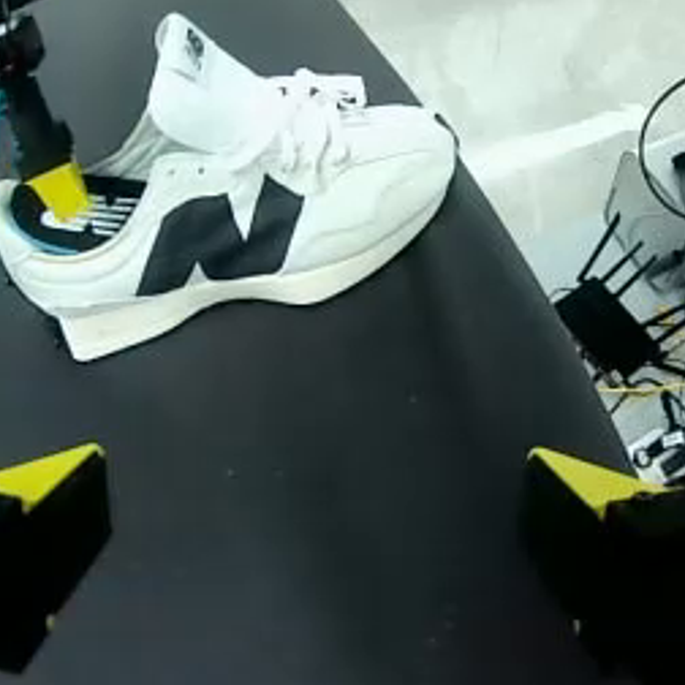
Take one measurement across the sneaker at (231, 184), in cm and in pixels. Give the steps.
Physical span ≈ 23.9 cm
Edge pixels: (69, 341), (343, 77)
Span in the image = √((343 − 69)² + (341 − 77)²) = 380 px
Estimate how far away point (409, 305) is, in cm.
34.0
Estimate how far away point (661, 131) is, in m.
1.377
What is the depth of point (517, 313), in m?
0.324
